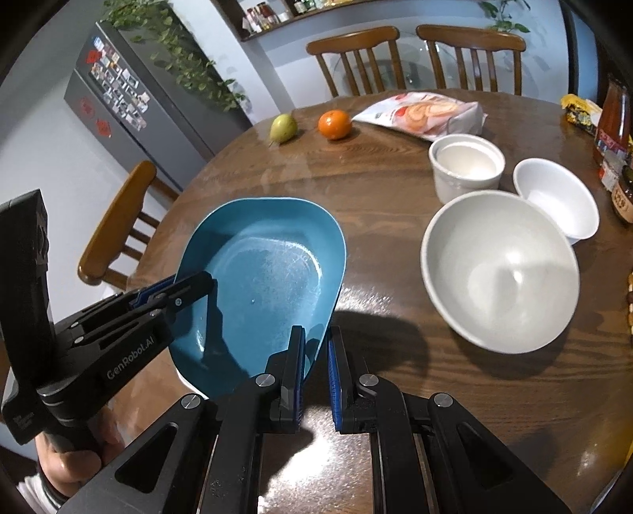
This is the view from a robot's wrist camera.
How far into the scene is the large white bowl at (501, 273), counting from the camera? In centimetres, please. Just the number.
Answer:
17.9
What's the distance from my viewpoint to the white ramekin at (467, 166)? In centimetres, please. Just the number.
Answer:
22.4
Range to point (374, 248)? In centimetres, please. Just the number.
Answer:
25.7
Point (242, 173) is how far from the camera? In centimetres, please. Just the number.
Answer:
46.8
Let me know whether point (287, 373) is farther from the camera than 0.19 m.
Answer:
No
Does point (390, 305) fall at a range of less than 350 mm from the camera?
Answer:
Yes
